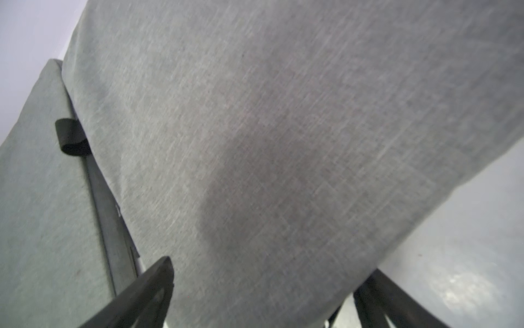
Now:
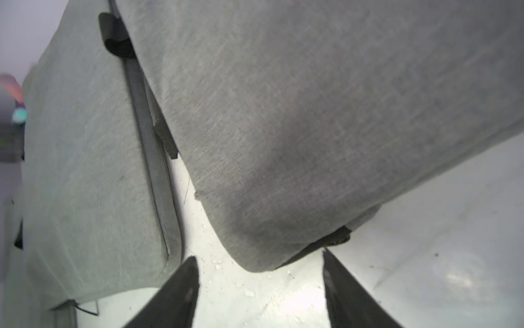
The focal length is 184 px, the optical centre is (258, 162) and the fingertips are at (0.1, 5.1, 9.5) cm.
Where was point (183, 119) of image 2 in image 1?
[142, 218]
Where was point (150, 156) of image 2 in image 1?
[109, 241]
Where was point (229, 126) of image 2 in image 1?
[187, 222]
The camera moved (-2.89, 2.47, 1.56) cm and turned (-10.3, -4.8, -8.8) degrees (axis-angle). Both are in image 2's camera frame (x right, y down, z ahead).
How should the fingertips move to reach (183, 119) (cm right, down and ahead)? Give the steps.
Match in image 1: (142, 218)
Lens distortion: small, but non-square pixels can throw off triangulation
Estimated depth: about 15.2 cm
Right of the camera: about -6.2 cm
Down from the camera: about -3.3 cm
From the fingertips = (right, down, depth) - fingertips = (-6.2, -3.3, 15.2) - (0.1, 5.1, 9.5) = (-6.3, -8.4, 5.7) cm
Between the fingers? no
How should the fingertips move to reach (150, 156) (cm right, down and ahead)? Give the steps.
Match in image 1: (109, 241)
Lens distortion: small, but non-square pixels can throw off triangulation
Estimated depth: about 20.0 cm
Right of the camera = (x - centre x) * depth / focal length = (150 - 258) * 20.0 / 184 = -11.7 cm
Down from the camera = (y - centre y) * depth / focal length = (156 - 162) * 20.0 / 184 = -0.7 cm
From the fingertips = (right, down, depth) - fingertips = (-11.7, -0.7, 20.0) - (0.1, 5.1, 9.5) = (-11.8, -5.8, 10.5) cm
Between the fingers? no
